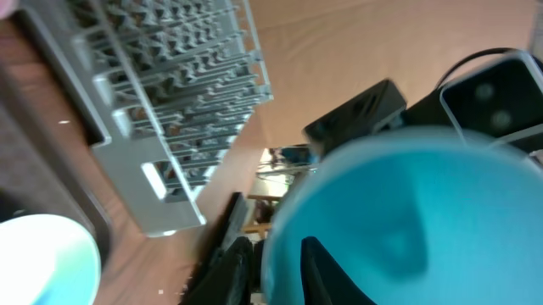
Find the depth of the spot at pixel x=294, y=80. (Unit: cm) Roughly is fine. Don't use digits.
eighty-eight centimetres
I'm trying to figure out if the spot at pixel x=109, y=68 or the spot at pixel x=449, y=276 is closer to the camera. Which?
the spot at pixel x=449, y=276
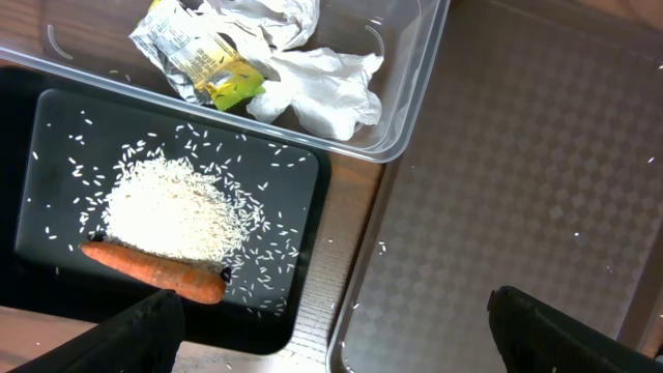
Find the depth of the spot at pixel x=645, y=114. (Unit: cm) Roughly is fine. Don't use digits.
thirty-two centimetres
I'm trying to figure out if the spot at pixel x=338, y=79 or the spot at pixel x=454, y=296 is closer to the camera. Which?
the spot at pixel x=338, y=79
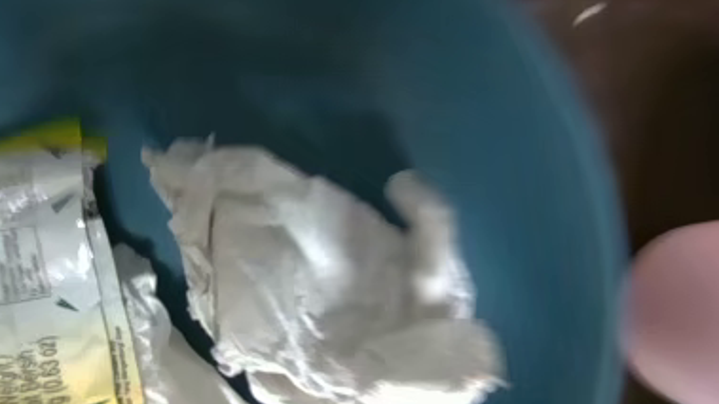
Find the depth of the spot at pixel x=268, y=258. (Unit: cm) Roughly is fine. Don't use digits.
fourteen centimetres
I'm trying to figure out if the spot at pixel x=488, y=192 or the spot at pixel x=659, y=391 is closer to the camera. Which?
the spot at pixel x=488, y=192
